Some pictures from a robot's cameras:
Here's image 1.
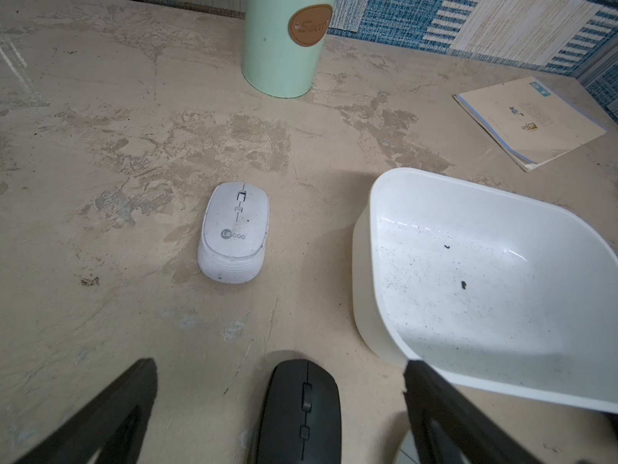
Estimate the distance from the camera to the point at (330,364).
0.216 m.
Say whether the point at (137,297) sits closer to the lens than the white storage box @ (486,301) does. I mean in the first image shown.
Yep.
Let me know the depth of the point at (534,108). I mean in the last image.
0.508 m.
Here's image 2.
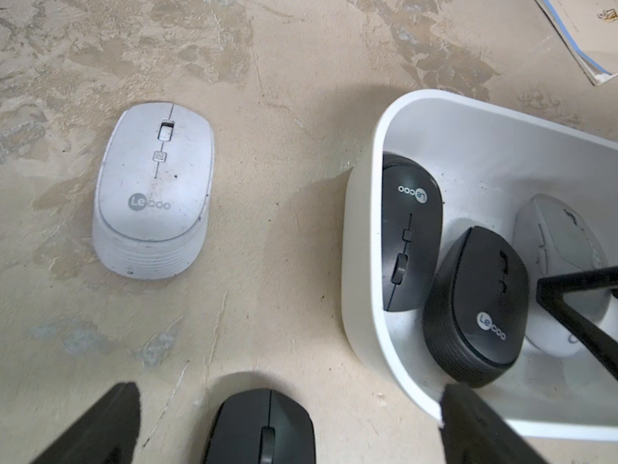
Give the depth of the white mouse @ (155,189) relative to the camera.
0.176 m.
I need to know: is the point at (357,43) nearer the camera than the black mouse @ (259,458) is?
Nope.
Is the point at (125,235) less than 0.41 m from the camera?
Yep.
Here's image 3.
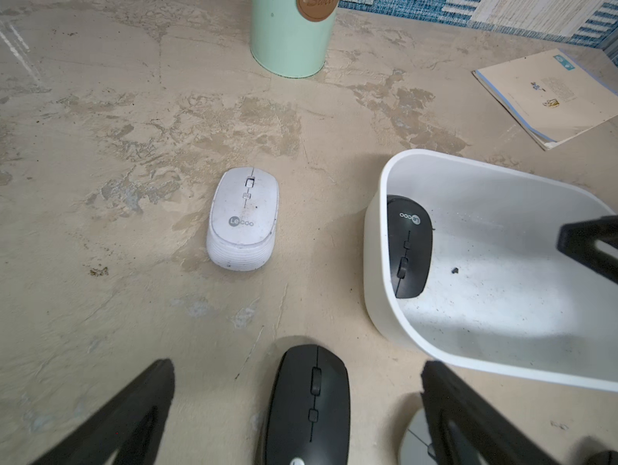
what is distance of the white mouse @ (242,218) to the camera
0.211 m.
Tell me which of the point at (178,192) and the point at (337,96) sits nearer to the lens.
The point at (178,192).
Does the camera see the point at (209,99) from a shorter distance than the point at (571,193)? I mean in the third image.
Nope.
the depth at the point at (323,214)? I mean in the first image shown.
0.280 m.
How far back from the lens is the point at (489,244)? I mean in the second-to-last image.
0.240 m.
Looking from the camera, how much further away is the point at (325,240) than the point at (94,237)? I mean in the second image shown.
0.055 m.
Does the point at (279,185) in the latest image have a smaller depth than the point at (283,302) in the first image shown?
Nope.
